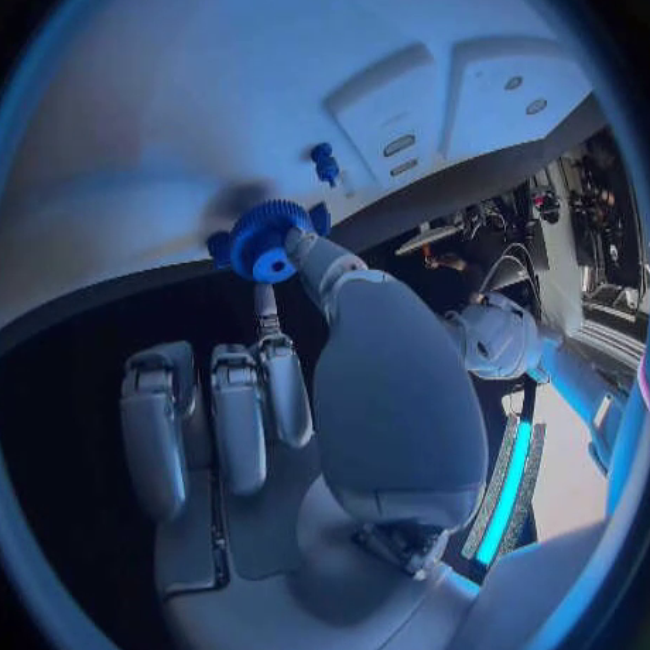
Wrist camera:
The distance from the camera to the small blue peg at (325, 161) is 97 mm.
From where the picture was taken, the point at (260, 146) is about 77 mm away.
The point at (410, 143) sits 102 mm from the camera.
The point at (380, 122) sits 79 mm from the camera.
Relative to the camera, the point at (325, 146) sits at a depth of 94 mm.
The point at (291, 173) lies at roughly 110 mm from the camera.
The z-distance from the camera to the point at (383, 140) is 94 mm.
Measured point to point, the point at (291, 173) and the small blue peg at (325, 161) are 26 mm apart.
